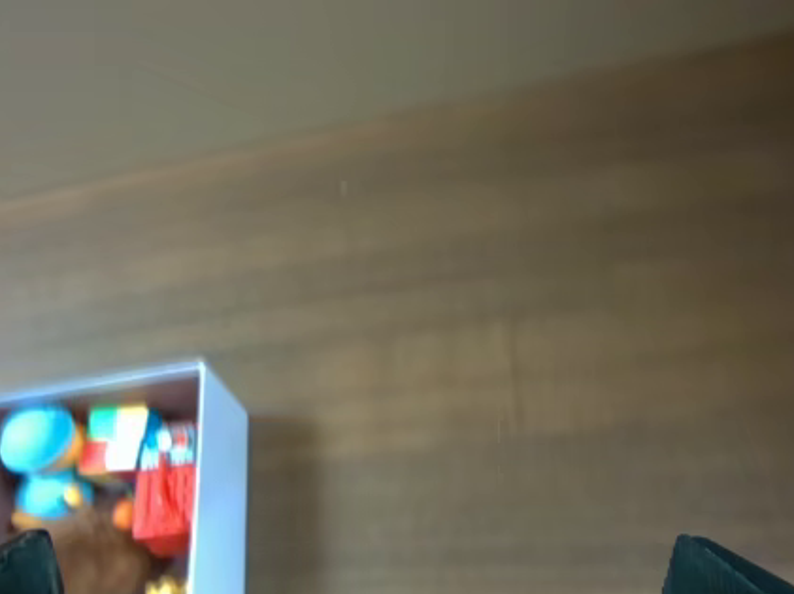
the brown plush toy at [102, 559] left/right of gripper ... left
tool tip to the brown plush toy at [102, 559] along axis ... 23.3cm
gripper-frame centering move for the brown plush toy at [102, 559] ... left by 17.8cm and down by 23.1cm
